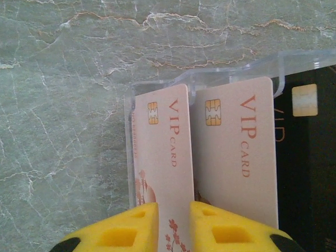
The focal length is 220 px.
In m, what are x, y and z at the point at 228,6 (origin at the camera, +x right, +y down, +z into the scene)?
(0.040, -0.080, 0.147)

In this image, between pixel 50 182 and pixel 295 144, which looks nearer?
pixel 295 144

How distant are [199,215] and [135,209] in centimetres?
2.4

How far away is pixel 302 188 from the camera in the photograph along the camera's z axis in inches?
2.89

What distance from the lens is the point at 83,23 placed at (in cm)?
13.4

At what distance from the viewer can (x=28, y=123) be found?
0.429 ft

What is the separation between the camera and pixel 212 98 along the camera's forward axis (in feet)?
0.284

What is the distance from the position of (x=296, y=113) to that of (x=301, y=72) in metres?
0.013

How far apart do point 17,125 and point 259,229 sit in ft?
0.447

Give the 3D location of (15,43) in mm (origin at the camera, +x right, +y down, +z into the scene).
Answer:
(-89, -48, 129)

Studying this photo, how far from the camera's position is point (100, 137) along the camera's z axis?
0.446 ft

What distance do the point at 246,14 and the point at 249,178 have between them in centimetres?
12.2

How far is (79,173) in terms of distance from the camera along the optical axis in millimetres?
135

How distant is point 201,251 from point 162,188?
0.045 metres

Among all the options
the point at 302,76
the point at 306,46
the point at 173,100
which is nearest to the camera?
the point at 302,76

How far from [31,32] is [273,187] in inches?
5.87

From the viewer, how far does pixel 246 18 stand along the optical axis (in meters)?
0.148

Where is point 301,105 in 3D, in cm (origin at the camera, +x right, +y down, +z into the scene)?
(4.4, -0.7, 7.1)

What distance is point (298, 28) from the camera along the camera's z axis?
0.154 meters

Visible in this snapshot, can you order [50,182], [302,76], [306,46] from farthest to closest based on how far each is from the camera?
[306,46] → [50,182] → [302,76]

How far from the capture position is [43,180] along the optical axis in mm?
132
